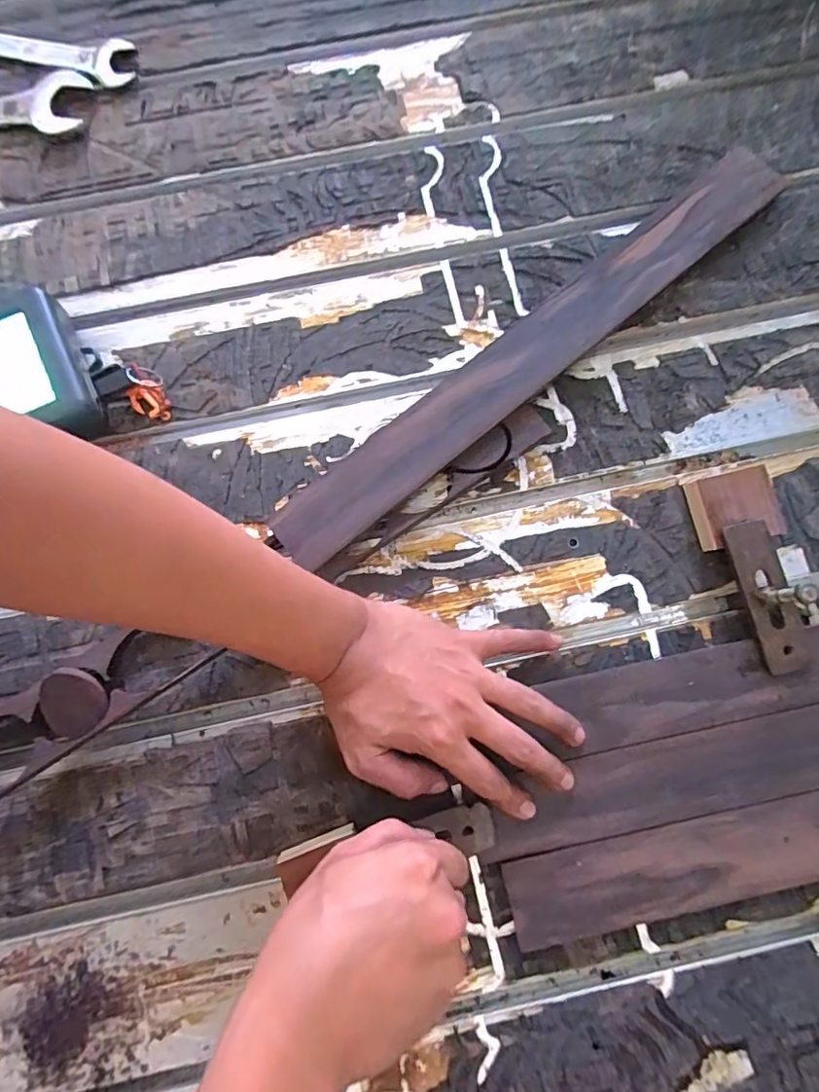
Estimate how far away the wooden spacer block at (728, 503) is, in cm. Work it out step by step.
Endpoints: (691, 518), (777, 498)
Real size: about 6.0 cm
Size in pixels = sqrt((777 - 691)^2 + (518 - 498)^2) = 88 px
Focal length: about 540 px
Depth = focal length * real size / size in pixels = 540 * 6.0 / 88 = 36.8 cm
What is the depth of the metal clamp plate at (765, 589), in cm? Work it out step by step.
Endpoints: (756, 521), (805, 668)
Real size: about 10.0 cm
Size in pixels = sqrt((805 - 756)^2 + (668 - 521)^2) = 155 px
Depth = focal length * real size / size in pixels = 540 * 10.0 / 155 = 34.8 cm
